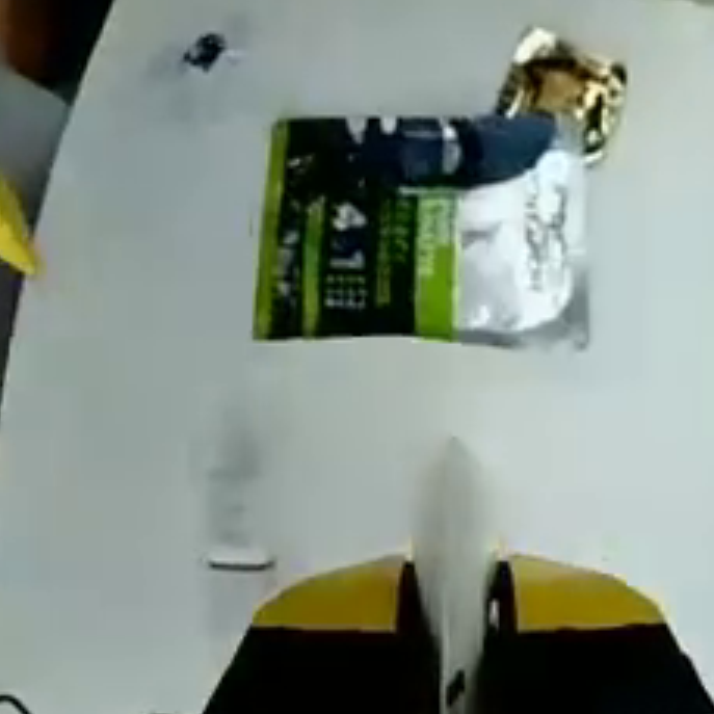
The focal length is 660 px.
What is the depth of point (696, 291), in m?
0.308
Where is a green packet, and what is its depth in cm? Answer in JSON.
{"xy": [406, 226], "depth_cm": 31.0}
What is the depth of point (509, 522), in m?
0.284
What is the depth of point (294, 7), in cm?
34.0
